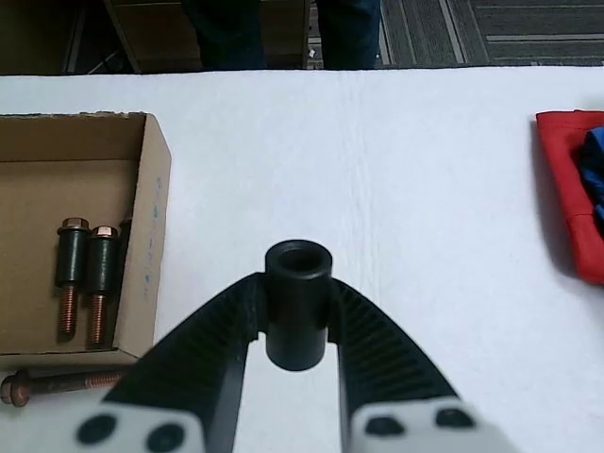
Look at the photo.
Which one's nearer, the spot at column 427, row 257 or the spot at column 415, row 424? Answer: spot at column 415, row 424
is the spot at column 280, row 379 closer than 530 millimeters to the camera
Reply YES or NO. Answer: YES
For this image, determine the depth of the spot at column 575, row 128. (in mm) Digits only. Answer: 343
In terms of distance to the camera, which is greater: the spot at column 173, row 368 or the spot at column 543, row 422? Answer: spot at column 543, row 422
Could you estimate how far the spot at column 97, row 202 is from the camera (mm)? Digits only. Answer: 315
